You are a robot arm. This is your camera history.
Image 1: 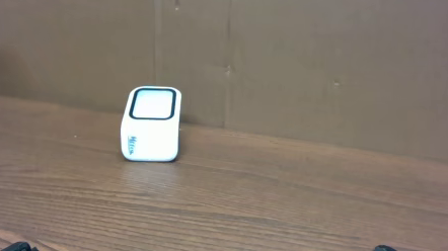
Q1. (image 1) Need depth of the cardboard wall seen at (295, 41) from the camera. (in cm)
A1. 57.3 cm

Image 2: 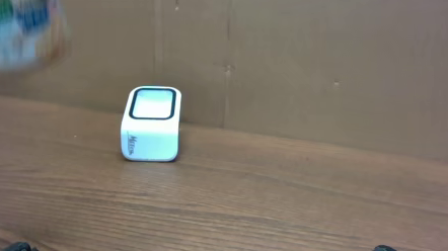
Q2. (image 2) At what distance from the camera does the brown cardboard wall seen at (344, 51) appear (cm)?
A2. 55.7 cm

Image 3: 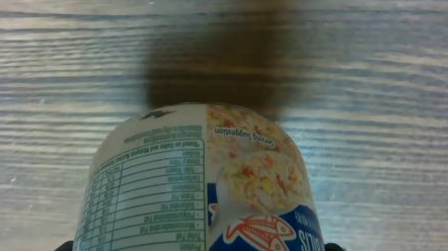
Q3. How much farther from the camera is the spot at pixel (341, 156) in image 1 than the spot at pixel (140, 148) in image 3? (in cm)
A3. 49.9 cm

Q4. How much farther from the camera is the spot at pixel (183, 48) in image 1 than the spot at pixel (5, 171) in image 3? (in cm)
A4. 47.5 cm

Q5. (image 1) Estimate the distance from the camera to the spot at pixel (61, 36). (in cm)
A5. 69.3 cm

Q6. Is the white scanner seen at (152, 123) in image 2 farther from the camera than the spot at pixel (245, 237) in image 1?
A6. Yes

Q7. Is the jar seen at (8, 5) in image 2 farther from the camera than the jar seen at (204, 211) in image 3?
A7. Yes

